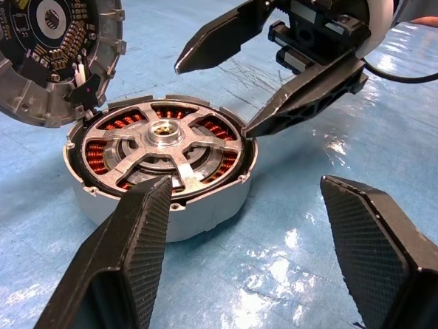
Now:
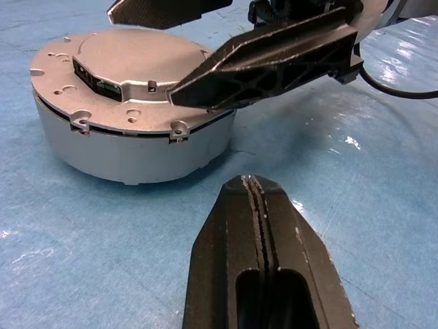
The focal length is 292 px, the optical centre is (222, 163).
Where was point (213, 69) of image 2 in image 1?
moved
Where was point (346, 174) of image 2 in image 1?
hidden
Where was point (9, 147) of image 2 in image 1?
[15, 214]
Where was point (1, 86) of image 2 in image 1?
[3, 148]
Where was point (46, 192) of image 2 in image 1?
[54, 259]
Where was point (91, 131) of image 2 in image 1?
moved
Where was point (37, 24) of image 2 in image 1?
hidden
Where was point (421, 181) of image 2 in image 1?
[419, 206]
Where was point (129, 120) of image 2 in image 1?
moved
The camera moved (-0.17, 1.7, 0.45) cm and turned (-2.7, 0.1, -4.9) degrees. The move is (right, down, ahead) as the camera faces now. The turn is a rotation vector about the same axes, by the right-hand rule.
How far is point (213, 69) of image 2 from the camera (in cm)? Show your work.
In image 1: it moved, so can't triangulate
Depth: about 9.6 cm
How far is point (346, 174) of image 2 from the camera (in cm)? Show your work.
In image 1: hidden, so can't triangulate
Depth: about 16.3 cm
